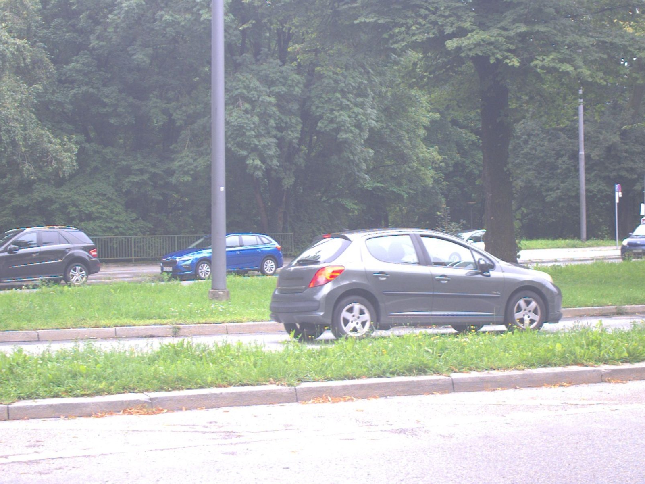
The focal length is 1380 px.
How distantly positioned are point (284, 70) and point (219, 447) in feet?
137

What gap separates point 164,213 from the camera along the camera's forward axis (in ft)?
198

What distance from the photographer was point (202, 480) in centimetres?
796

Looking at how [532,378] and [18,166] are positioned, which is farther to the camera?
[18,166]

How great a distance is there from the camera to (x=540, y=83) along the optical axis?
30111mm

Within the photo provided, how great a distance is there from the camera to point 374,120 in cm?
5111

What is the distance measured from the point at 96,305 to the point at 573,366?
37.1 ft

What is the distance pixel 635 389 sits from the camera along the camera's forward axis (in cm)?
1195

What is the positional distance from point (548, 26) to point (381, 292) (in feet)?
35.9

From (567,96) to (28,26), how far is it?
2580 centimetres

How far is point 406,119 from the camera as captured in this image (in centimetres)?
5769

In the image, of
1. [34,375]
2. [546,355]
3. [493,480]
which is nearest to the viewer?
[493,480]

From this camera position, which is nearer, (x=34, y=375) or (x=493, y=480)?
(x=493, y=480)

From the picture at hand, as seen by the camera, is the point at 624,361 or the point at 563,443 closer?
the point at 563,443

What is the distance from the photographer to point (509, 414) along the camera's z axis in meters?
10.5

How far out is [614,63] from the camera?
2982cm

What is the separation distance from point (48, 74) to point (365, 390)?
41436 mm

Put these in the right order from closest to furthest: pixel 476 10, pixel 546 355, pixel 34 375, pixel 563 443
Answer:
pixel 563 443
pixel 34 375
pixel 546 355
pixel 476 10

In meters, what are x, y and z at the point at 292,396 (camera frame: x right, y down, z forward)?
(-0.24, 1.22, 10.96)

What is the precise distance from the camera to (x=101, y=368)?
1097 centimetres

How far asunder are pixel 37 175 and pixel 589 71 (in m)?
27.0

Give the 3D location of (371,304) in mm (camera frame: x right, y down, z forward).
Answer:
(610, 779, 17380)

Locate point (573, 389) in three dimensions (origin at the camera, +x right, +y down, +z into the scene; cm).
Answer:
(216, 126, 1189)
